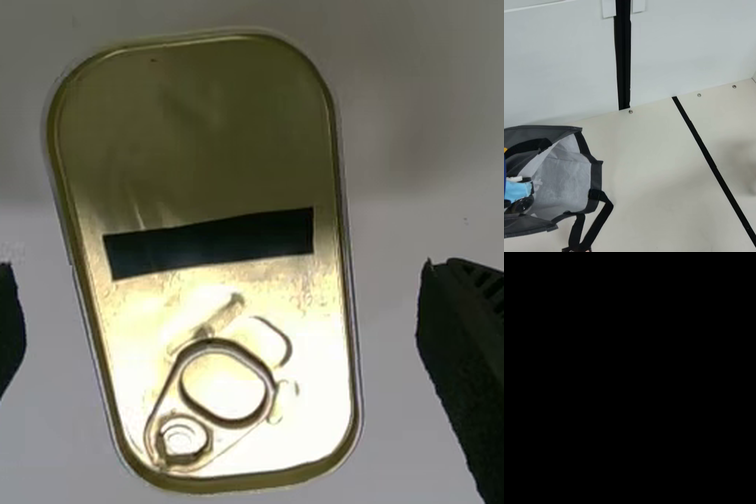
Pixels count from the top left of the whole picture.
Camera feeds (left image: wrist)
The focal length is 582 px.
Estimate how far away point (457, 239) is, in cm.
16.9
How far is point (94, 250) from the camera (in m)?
0.119
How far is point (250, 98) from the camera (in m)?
0.110
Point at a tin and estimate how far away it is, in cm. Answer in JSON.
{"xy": [209, 154], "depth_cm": 11.4}
